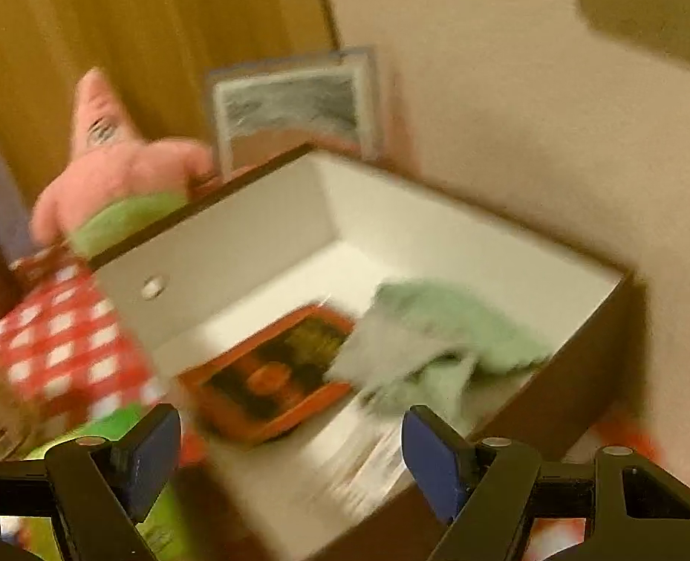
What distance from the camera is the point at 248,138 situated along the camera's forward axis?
25.46 inches

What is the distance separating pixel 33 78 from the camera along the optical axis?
0.62 m

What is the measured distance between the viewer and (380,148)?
59.9 centimetres

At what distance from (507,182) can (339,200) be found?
0.17m

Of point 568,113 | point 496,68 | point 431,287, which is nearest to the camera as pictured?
point 568,113

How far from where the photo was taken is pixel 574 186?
13.59 inches

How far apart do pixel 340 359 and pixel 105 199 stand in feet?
1.14

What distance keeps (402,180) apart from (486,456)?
36.2 cm

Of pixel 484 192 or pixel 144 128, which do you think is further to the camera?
pixel 144 128

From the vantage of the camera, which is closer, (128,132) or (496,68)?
(496,68)

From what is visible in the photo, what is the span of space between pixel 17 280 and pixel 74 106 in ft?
0.82

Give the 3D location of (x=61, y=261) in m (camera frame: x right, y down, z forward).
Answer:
(-0.392, -0.027, 0.700)

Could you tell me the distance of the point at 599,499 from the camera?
0.234 feet

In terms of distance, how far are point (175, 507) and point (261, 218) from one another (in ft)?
1.01

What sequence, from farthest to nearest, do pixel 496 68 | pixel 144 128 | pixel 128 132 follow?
pixel 144 128 → pixel 128 132 → pixel 496 68

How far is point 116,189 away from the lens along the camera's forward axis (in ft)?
1.94

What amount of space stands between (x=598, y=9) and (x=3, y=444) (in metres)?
0.53

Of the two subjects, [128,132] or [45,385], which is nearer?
[45,385]

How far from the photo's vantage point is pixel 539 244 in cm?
34.7

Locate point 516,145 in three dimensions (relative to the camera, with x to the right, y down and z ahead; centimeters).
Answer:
(13.2, -10.2, 40.1)

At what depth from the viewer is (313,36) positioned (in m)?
0.72

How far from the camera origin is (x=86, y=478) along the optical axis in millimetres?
76

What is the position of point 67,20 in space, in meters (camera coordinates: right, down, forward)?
(-0.351, -0.339, 0.595)
